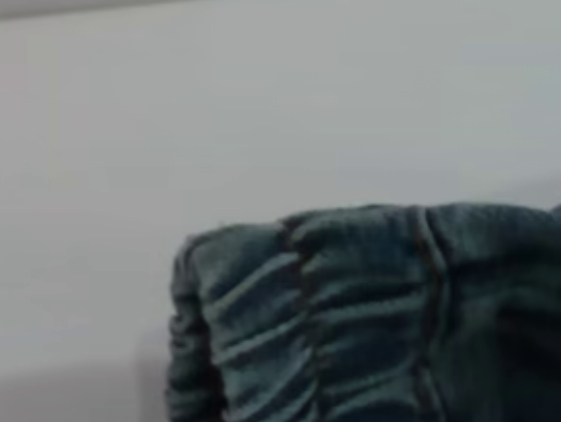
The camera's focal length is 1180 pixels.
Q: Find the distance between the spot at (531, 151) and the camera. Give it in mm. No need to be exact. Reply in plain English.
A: The spot at (531, 151) appears at a camera distance of 348 millimeters.
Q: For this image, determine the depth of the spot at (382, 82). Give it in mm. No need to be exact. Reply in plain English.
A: In camera coordinates, the spot at (382, 82) has a depth of 359 millimeters.
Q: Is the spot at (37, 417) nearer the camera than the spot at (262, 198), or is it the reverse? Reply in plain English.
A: Between the spot at (37, 417) and the spot at (262, 198), the lens is nearest to the spot at (37, 417).
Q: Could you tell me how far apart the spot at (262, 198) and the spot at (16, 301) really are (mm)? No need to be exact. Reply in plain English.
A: The real-world distance between the spot at (262, 198) and the spot at (16, 301) is approximately 74 millimeters.
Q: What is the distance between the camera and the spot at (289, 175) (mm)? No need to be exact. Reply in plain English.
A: From the viewpoint of this photo, the spot at (289, 175) is 334 millimeters away.
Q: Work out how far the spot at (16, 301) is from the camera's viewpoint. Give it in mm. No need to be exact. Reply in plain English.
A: Judging by eye, the spot at (16, 301) is 299 millimeters from the camera.
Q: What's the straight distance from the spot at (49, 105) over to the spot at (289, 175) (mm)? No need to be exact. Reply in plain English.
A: distance from the spot at (49, 105) to the spot at (289, 175) is roughly 72 millimeters
